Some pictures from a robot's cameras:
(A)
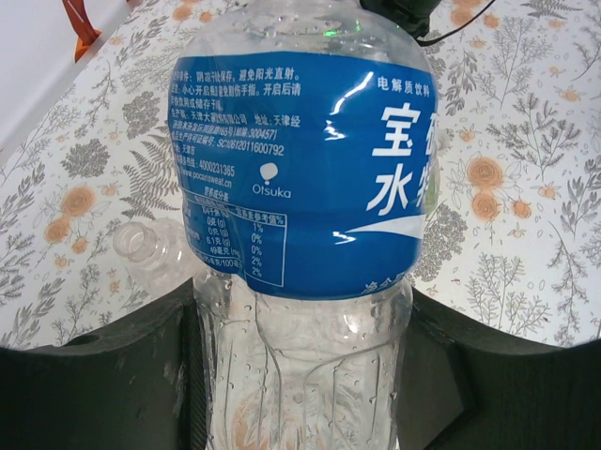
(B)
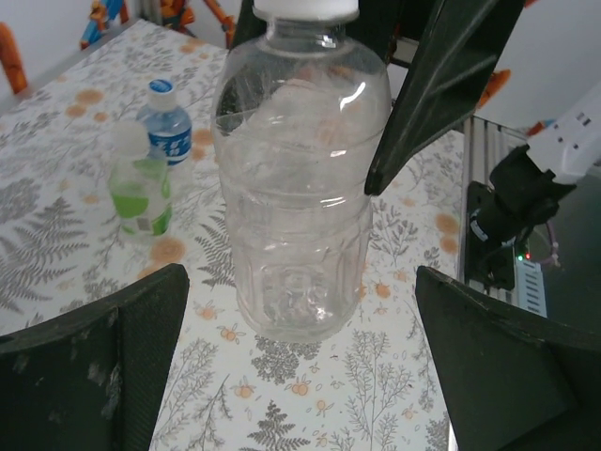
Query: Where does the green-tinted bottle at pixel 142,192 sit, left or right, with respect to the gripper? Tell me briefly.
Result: Looks like left.
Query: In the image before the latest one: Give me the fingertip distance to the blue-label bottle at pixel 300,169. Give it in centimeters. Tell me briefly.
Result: My estimate: 8.9 centimeters.
